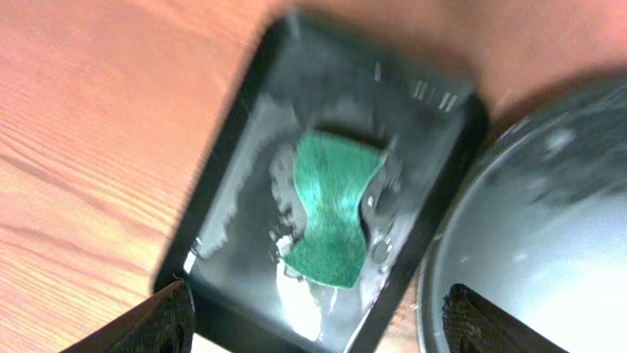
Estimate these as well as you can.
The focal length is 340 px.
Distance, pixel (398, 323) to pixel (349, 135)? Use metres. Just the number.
0.171
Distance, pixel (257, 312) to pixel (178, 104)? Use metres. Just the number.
0.206
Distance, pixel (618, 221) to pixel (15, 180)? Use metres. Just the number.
0.549
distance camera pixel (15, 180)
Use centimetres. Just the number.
34.2
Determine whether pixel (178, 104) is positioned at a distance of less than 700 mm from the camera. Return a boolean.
true
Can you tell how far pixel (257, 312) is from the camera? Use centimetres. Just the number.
31.4
